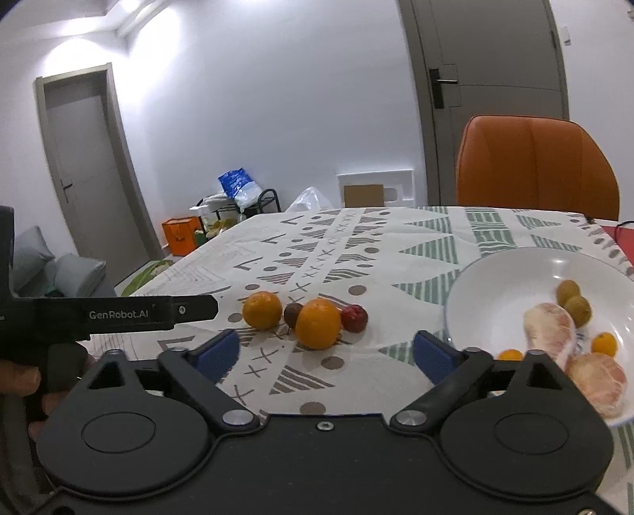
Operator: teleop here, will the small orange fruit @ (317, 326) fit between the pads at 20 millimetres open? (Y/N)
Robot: N
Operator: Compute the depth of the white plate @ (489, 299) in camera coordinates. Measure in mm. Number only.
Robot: 233
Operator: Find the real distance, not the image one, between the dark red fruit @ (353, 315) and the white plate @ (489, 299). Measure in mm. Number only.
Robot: 125
